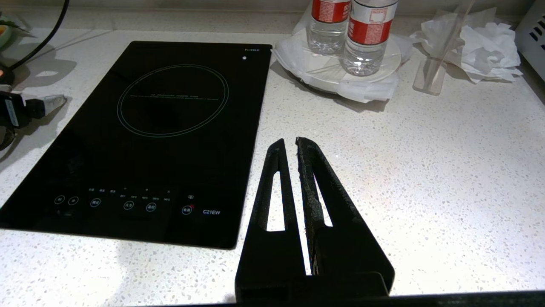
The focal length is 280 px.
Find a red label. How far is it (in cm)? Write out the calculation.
Position in the image: (369, 34)
Endpoints: (348, 30), (389, 33)
Apparent size = sqrt((389 - 348)^2 + (33 - 30)^2) = 41 px
Actual size ≈ 5.9 cm
Distance from the camera = focal length * actual size / apparent size = 280 * 5.9 / 41 = 40.3 cm
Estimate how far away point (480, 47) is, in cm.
47.9
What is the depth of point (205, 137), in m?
0.417
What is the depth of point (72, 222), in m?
0.338
